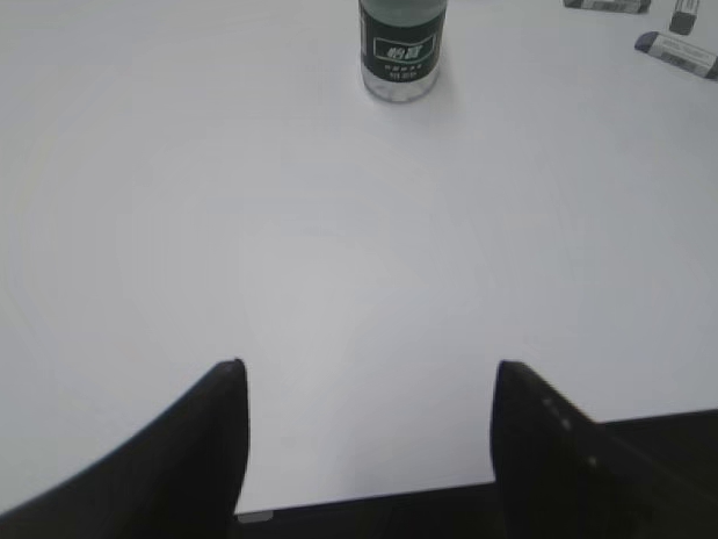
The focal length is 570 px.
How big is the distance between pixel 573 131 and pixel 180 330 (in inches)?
12.12

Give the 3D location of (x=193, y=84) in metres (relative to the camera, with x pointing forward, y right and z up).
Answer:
(0.446, -0.131, 0.146)

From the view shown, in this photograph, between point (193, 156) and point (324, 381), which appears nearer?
point (324, 381)

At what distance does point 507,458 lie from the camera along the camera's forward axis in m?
0.109

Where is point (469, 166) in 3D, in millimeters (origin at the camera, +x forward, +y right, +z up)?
(407, 79, 74)

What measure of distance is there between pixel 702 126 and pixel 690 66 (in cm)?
5.2

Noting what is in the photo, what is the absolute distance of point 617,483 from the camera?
7.6 cm

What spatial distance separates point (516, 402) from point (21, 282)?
14.82 inches

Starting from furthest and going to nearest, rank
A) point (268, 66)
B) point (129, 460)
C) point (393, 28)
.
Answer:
point (268, 66), point (393, 28), point (129, 460)

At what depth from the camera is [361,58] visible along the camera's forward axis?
42.1 cm

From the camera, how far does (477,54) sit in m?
0.448

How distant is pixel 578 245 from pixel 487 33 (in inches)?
7.65

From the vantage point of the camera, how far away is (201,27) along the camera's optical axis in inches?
18.47

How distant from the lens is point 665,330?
1.166 ft

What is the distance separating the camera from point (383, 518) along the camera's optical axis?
32.0cm

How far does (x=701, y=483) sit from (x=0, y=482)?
39.3 cm

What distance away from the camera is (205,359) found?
0.357 m

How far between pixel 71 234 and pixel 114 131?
8.7cm

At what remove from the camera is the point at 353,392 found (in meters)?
0.346

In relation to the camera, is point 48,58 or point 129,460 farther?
point 48,58

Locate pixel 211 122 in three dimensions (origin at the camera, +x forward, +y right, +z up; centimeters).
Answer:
(43.0, -11.2, 11.2)

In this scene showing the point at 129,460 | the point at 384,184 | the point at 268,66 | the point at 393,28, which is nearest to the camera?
the point at 129,460

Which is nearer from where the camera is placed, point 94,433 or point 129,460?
point 129,460
